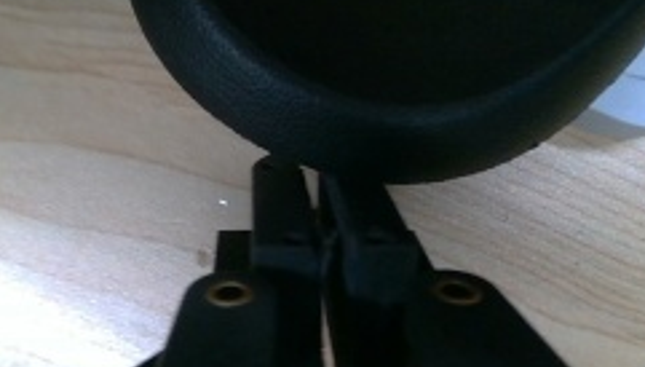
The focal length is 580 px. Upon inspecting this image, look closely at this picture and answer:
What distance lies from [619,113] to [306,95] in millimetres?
75

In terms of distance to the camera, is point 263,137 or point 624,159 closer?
point 263,137

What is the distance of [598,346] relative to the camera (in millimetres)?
126

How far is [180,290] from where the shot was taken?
0.120 meters

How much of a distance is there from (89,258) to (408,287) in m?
0.075

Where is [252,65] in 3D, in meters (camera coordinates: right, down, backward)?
(-0.009, -0.014, -0.070)

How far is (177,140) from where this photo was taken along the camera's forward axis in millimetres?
121

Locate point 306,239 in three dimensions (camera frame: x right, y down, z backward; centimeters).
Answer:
(-0.2, 0.7, -7.5)

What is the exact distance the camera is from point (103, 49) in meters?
0.121

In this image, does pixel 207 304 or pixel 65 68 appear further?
pixel 65 68

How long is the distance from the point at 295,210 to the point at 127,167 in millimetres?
54

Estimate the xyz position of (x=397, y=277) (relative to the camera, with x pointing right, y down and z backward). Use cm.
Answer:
(0.9, 1.1, -7.3)

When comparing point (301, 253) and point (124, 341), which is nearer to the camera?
point (301, 253)

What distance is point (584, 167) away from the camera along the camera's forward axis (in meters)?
0.127

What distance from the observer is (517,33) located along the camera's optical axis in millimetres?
75

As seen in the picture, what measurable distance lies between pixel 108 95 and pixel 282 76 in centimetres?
6.5

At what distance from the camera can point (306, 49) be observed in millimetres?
72

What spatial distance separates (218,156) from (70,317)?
46mm

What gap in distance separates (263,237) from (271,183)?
0.055 feet

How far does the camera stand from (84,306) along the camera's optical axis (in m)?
0.118

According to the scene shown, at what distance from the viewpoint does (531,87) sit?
0.074 metres
